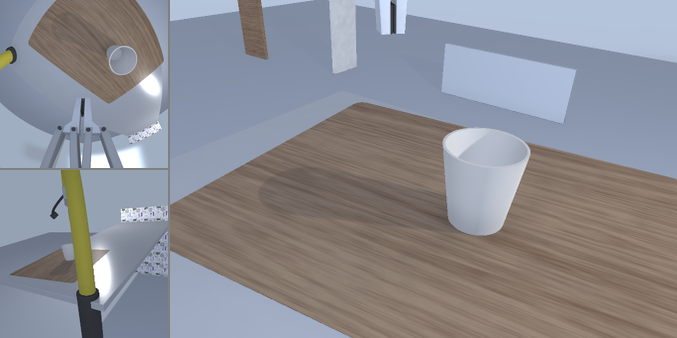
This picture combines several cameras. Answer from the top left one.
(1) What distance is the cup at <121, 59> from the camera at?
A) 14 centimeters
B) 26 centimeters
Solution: B
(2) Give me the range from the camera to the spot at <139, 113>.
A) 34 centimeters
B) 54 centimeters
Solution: B
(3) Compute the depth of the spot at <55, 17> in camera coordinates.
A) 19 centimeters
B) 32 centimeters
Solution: A
